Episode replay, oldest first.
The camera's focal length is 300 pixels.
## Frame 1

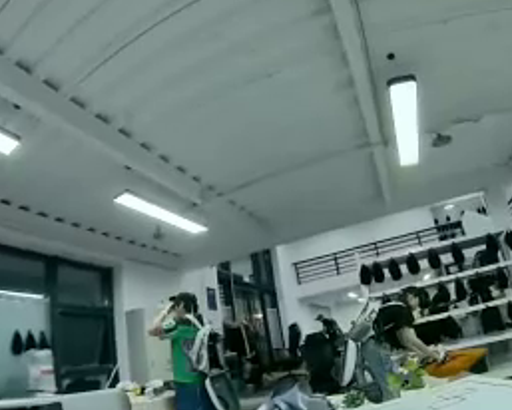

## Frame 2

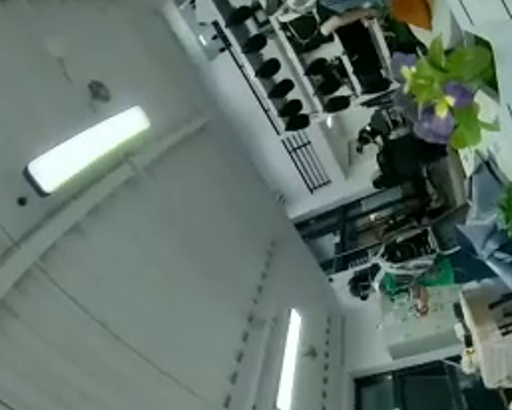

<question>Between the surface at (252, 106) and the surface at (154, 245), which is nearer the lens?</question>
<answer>the surface at (154, 245)</answer>
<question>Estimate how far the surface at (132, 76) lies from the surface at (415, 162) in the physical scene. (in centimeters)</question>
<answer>approx. 291 cm</answer>
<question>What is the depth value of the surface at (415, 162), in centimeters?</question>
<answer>approx. 287 cm</answer>
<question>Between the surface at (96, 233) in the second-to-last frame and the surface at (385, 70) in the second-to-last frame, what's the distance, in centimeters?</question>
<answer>approx. 371 cm</answer>
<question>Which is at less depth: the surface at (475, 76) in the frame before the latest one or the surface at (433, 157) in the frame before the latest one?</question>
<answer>the surface at (475, 76) in the frame before the latest one</answer>
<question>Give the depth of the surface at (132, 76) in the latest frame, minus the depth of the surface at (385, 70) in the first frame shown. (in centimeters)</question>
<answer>89 cm</answer>
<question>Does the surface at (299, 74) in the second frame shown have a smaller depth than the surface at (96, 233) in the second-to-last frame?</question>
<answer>yep</answer>
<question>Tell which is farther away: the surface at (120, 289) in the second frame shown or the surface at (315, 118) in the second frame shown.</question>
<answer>the surface at (315, 118) in the second frame shown</answer>
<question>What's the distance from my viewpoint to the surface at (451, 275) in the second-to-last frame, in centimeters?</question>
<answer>approx. 268 cm</answer>
